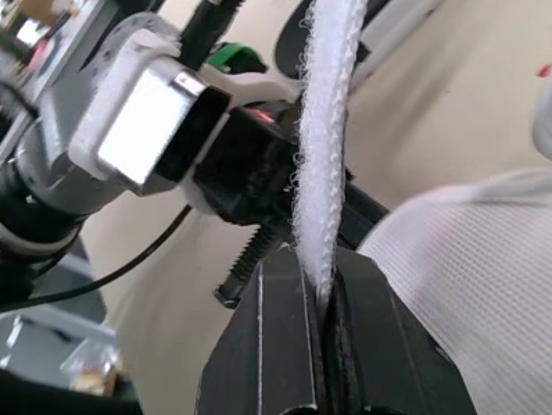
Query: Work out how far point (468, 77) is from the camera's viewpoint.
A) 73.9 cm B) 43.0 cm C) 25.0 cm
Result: C
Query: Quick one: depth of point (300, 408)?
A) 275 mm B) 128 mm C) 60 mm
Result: C
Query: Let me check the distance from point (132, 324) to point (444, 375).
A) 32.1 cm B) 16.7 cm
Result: A
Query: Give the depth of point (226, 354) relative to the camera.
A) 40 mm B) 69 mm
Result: B
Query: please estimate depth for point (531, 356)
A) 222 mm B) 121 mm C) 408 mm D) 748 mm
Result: B
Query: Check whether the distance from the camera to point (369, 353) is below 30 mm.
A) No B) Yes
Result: A
